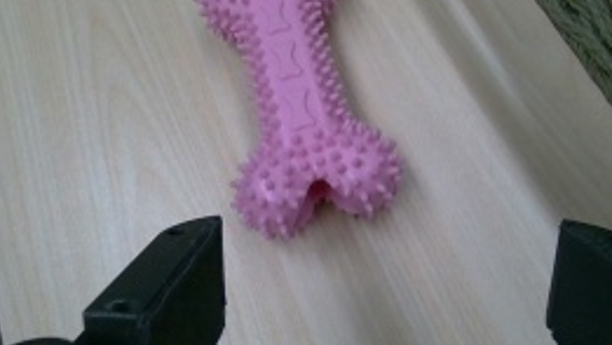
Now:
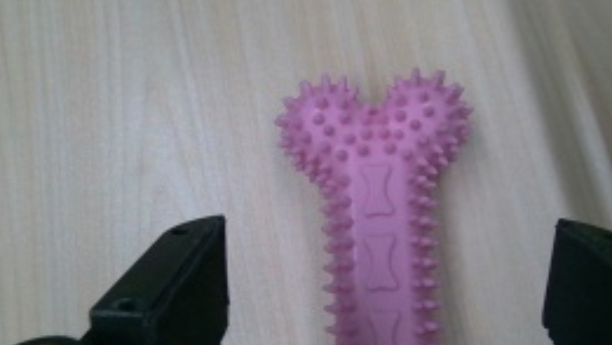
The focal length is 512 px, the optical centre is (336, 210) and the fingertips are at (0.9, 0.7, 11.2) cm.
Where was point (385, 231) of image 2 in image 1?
[286, 39]
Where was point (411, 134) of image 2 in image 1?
out of view
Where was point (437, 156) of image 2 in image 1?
out of view
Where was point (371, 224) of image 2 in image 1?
[275, 37]
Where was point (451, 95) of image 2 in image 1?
out of view
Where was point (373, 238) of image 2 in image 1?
[278, 46]
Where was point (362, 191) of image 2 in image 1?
[264, 18]
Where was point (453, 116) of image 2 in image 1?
out of view
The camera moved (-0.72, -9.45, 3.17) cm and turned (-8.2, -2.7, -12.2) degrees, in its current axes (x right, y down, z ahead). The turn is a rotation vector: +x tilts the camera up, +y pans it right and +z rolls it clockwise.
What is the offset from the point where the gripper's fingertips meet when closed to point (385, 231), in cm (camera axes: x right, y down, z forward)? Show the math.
Same point in image 1: (286, 39)
Lens distortion: small
Corrected for the turn = (286, 39) rotated by (8.2, 2.7, 12.2) degrees = (355, -51)
Shift in y = -51 - 231 = -282 px
Pixels from centre = -51 - 210 = -261 px
Depth = (focal length * move down - pixels from centre * move ahead) / shift = (512 * (-9.45) - (-261) * 3.17) / (-282) = (-4838.4 - (-827.37)) / (-282) = -4011.03 / (-282) = 14.2 cm
Right of the camera = (x - centre x) * depth / focal length = (385 - 336) * 14.2 / 512 = 1.4 cm
Down from the camera = (y - centre y) * depth / focal length = (231 - 210) * 14.2 / 512 = 0.6 cm
From the fingertips = (right, down, depth) - fingertips = (1.4, 0.6, 14.2) - (0.9, 0.7, 11.2) = (0.5, -0.1, 3.0) cm
Would the fingertips close on that exact spot? no
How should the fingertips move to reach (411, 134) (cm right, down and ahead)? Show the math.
Same point in image 1: out of view, so can't triangulate
Depth by eye: about 14.8 cm
Right of the camera = (x - centre x) * depth / focal length = (411 - 336) * 14.8 / 512 = 2.2 cm
Down from the camera = (y - centre y) * depth / focal length = (134 - 210) * 14.8 / 512 = -2.2 cm
From the fingertips = (right, down, depth) - fingertips = (2.2, -2.2, 14.8) - (0.9, 0.7, 11.2) = (1.3, -2.9, 3.6) cm
Would the fingertips close on that exact spot? no
